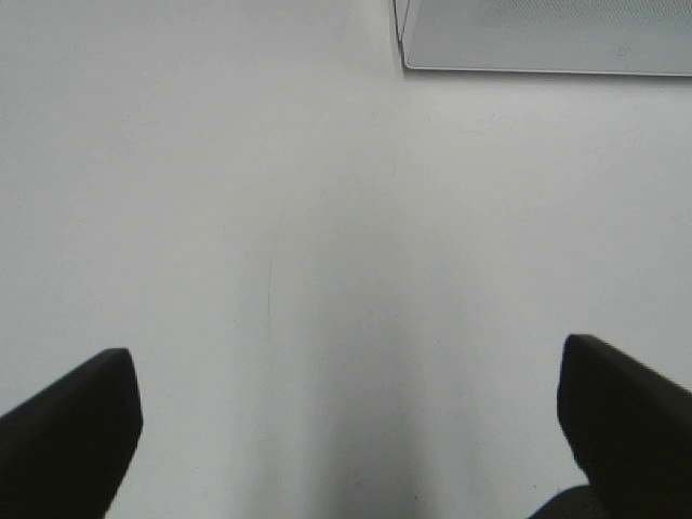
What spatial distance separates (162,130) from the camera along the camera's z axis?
0.412m

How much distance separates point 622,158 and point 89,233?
0.404 m

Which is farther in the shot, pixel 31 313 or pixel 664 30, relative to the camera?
pixel 664 30

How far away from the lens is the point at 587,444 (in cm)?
11.0

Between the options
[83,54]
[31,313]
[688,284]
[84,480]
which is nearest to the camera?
[84,480]

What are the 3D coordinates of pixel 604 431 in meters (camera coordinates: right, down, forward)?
(0.050, 0.037, 0.103)

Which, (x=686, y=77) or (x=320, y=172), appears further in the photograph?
(x=686, y=77)

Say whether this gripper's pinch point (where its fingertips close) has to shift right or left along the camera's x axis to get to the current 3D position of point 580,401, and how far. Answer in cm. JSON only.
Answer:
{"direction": "right", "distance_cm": 4.9}

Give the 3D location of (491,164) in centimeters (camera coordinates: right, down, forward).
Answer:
(11.5, -5.5, 41.6)

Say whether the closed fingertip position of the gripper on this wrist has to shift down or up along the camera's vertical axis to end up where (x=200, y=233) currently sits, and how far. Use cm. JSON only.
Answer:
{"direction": "up", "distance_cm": 3.4}

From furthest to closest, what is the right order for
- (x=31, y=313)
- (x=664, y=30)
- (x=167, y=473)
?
(x=664, y=30)
(x=31, y=313)
(x=167, y=473)

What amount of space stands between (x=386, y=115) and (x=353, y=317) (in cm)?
17.3

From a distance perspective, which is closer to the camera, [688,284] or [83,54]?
[688,284]

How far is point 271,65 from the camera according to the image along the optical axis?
17.66 inches

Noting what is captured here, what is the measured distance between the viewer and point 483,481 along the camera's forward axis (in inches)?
12.36

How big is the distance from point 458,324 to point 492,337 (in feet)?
0.076

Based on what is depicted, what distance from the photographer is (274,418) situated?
322 mm

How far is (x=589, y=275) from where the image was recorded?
1.243 ft

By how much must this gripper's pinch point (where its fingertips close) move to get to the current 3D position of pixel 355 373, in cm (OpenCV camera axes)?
(0.7, 5.5, 21.7)

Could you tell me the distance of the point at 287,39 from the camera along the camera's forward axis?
1.517 ft

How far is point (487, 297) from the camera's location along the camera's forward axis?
1.203 ft

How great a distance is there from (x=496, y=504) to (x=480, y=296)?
0.126 m

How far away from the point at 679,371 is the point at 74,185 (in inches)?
17.01

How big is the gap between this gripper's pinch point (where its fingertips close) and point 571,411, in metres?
0.050

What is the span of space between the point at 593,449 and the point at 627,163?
37.4 cm

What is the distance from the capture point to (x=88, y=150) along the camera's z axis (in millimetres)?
400

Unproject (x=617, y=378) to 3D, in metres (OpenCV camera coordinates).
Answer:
(0.050, 0.026, 0.098)
